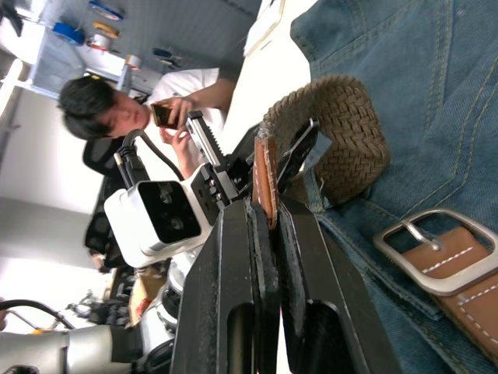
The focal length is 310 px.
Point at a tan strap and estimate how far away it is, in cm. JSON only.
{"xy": [472, 308], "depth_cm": 11.8}
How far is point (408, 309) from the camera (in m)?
0.15
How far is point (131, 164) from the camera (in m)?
0.20
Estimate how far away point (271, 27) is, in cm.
57.9
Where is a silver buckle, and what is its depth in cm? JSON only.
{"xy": [448, 286], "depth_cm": 12.4}
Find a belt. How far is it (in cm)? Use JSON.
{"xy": [450, 265], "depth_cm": 13.5}
